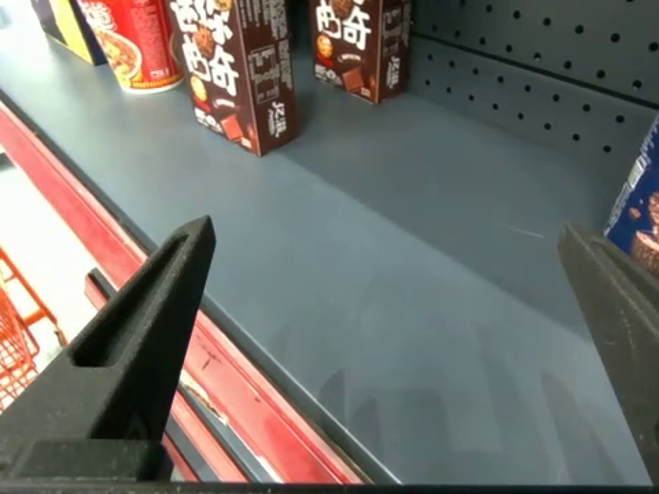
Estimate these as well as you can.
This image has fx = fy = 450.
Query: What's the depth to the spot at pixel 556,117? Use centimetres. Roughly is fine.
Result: Maybe 32 centimetres.
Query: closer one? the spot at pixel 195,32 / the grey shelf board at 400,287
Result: The grey shelf board at 400,287 is nearer.
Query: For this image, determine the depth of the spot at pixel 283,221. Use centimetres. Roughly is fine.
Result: Its depth is about 28 centimetres.
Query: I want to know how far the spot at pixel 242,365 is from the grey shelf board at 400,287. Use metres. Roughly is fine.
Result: Best guess: 0.09 metres.
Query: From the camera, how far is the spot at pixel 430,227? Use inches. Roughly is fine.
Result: Looks like 11 inches.
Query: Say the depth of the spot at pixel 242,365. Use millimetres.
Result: I'd say 207 millimetres.
